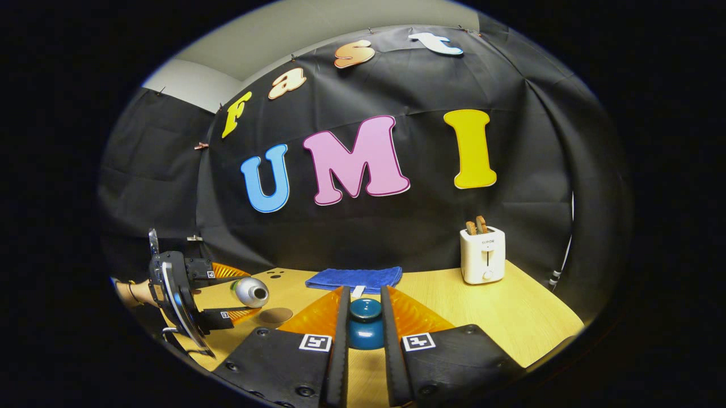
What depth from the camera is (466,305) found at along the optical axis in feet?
1.102

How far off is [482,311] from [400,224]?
443 mm

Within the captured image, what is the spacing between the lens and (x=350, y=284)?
0.603 meters

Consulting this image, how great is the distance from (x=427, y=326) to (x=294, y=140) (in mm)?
890

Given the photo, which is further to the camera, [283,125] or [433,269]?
[283,125]

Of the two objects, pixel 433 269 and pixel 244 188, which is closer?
pixel 433 269

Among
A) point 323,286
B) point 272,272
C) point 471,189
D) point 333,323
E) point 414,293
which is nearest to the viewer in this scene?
point 333,323

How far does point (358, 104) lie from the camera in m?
0.651

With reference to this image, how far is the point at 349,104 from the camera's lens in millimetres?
663

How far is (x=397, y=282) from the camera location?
23.62 inches

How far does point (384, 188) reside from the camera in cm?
64.3

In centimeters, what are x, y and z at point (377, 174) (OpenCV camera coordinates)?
(4.7, -14.0, 64.6)

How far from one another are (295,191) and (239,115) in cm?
94.3

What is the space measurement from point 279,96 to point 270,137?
0.336 metres

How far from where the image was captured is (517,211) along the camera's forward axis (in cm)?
47.5

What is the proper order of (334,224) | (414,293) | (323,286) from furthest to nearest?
(334,224)
(323,286)
(414,293)

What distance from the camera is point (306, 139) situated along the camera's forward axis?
73.4 centimetres

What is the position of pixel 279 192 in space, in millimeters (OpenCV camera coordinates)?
(-402, -90, 796)

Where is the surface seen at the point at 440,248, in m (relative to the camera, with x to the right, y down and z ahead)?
(0.284, 0.166, 0.622)

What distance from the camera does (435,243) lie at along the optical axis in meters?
0.626

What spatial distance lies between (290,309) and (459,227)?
2.128 feet

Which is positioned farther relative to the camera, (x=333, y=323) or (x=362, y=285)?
(x=362, y=285)

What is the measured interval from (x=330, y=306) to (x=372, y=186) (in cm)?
58.1
